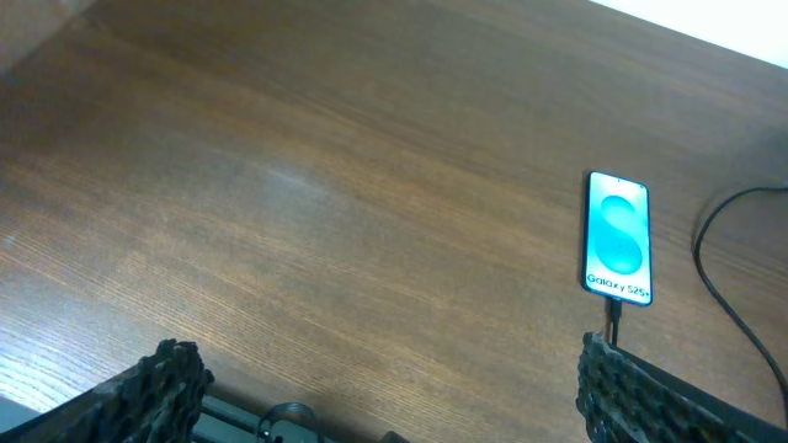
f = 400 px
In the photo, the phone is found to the right of the gripper.
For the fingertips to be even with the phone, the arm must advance 31.8 centimetres.
